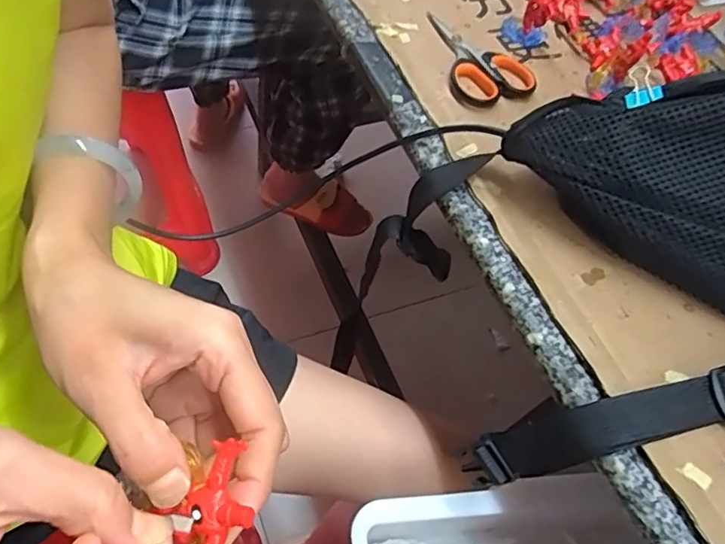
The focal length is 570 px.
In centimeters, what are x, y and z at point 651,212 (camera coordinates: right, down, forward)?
(16.9, -3.5, 35.9)

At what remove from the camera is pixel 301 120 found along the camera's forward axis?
35.81 inches

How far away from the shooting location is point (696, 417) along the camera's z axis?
0.337 m

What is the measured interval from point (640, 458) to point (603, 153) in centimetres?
18.1

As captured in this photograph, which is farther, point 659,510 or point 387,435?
point 387,435

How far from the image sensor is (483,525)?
0.507 m

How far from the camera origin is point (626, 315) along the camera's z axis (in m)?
0.373

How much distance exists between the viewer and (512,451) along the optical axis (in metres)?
0.372

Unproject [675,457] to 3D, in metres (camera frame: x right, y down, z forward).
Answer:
(0.167, 0.101, 0.326)

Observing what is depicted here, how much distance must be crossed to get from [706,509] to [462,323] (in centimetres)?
96.5

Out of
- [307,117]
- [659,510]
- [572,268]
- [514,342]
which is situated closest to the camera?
[659,510]

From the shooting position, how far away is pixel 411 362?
1.295 meters

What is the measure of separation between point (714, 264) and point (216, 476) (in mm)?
321

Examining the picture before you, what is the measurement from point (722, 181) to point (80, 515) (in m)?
0.369

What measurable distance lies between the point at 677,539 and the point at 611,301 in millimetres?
138

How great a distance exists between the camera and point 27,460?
15.7 centimetres

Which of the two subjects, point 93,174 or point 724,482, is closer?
point 93,174

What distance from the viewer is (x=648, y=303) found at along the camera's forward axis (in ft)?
1.254

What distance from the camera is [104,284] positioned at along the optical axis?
0.204 meters

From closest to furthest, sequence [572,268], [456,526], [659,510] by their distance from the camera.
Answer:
[659,510] < [572,268] < [456,526]

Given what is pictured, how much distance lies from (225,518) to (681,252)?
31.5cm

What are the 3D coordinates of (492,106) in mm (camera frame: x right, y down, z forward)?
(101, -133, 476)

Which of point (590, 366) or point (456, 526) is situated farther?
point (456, 526)
